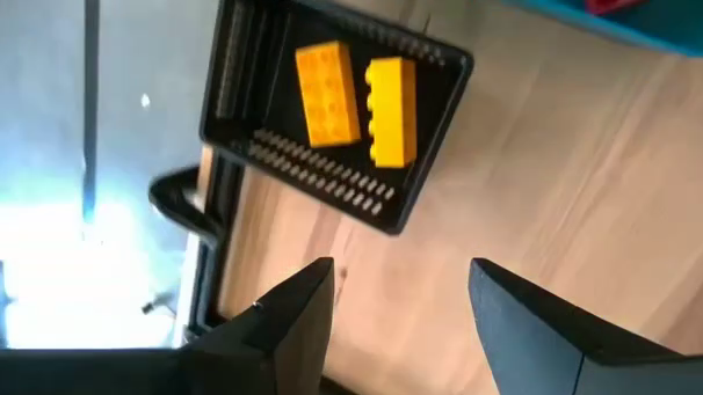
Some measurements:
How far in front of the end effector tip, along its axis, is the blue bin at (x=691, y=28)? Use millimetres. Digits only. 116
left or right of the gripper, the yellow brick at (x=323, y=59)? left
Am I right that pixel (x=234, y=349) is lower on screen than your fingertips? yes
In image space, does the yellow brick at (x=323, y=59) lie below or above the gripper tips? above
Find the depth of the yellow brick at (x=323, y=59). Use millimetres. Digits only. 242
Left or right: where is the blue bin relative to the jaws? right
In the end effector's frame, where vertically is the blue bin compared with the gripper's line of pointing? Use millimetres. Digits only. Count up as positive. +79
